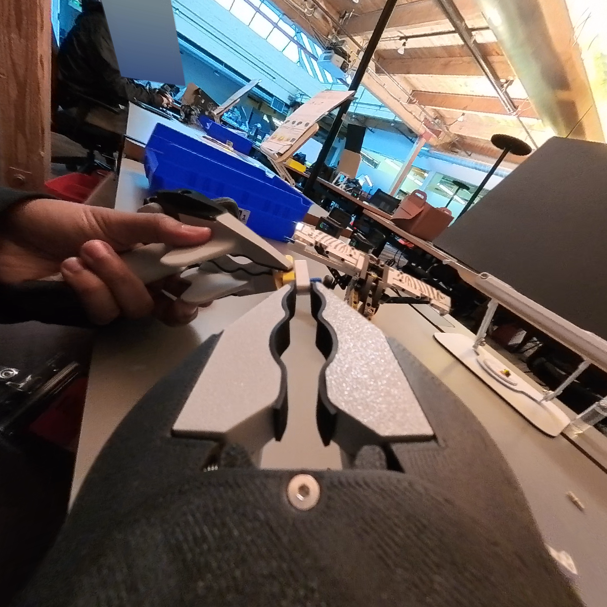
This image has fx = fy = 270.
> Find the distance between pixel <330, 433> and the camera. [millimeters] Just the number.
74
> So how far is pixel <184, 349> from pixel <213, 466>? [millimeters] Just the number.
182
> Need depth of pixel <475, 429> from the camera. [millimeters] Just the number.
64
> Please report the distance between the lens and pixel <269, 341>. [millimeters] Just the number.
92
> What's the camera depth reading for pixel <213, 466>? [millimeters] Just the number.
59
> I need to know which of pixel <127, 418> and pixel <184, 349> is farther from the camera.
pixel <184, 349>
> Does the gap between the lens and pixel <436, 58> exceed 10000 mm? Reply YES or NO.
NO
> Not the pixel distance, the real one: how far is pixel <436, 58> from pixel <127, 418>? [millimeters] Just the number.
7053
